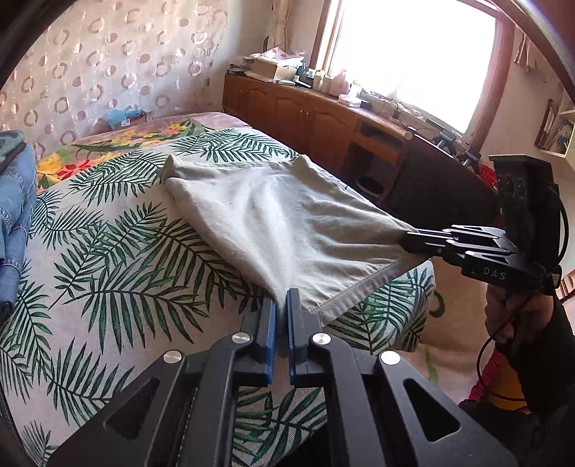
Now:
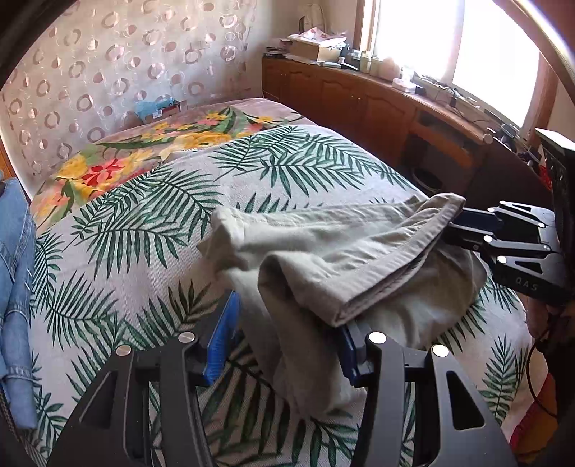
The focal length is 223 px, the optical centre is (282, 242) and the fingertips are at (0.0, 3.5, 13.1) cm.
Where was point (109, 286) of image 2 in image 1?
[97, 209]
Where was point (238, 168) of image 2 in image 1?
[187, 152]
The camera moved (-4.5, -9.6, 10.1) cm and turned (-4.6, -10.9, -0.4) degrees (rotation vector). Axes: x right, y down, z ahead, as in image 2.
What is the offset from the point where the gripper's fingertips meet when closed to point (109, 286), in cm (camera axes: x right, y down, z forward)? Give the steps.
Same point in image 1: (97, 209)
Lens distortion: too large to triangulate
Estimated depth: about 13.7 cm
Right of the camera: about -14.0 cm
Down from the camera: about 3.6 cm
From the fingertips = (right, down, depth) - fingertips = (-14.0, 3.6, 13.7) - (0.0, 3.5, 13.1) = (-14.0, 0.1, 0.6) cm
Would the fingertips close on that exact spot? no
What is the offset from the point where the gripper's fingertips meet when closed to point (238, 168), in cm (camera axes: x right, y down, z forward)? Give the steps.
Same point in image 1: (187, 152)
Lens distortion: too large to triangulate
Estimated depth: about 23.5 cm
Right of the camera: about -4.8 cm
Down from the camera: about -8.2 cm
From the fingertips = (right, down, depth) - fingertips = (-4.8, -8.2, 23.5) - (0.0, 3.5, 13.1) = (-4.8, -11.7, 10.4) cm
Would the fingertips close on that exact spot? no
